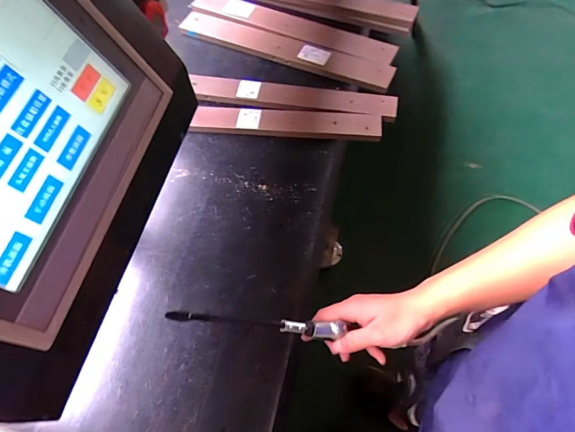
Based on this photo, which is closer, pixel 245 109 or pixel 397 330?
pixel 397 330

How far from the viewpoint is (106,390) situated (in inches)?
20.18

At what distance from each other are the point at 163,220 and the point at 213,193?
9.9 centimetres

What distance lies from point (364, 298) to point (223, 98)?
0.524 meters

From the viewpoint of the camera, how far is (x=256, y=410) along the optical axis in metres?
0.496

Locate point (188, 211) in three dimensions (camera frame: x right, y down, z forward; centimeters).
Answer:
(-17.7, -0.7, 65.0)

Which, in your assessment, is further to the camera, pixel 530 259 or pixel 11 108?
pixel 530 259

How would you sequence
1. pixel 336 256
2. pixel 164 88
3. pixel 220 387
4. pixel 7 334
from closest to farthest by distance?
pixel 7 334, pixel 164 88, pixel 220 387, pixel 336 256

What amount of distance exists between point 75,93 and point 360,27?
0.842 meters

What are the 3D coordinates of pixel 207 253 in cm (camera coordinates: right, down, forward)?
(-13.4, 6.3, 60.6)

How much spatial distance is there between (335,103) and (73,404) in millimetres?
682

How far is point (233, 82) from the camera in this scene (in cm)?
78.2

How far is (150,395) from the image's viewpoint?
1.667ft

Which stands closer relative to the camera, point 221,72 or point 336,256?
point 221,72

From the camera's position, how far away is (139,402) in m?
0.504

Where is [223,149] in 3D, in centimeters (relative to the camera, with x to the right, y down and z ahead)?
(-12.7, -12.9, 71.7)

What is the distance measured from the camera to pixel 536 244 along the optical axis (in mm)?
421

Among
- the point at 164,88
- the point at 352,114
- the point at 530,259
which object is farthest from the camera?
the point at 352,114

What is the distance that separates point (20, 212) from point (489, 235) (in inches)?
72.36

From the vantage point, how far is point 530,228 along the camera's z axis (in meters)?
0.435

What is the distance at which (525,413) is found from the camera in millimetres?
287

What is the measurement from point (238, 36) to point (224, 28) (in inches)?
2.14

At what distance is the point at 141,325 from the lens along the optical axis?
0.554 metres
